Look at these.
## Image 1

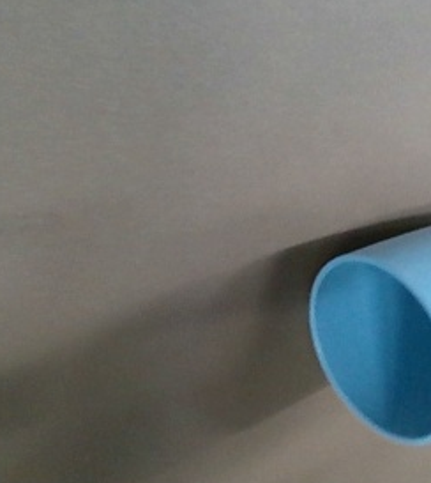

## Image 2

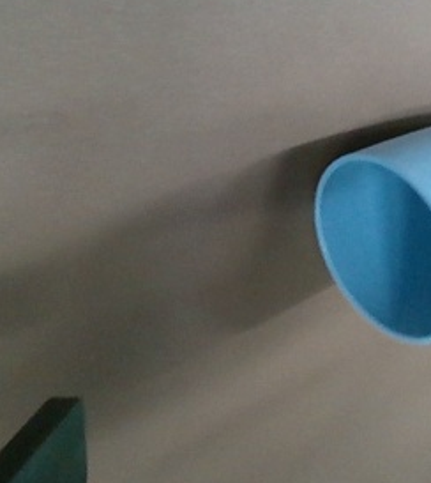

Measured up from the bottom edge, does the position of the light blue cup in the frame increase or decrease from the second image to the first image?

Decrease.

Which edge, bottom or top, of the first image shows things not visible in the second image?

Top.

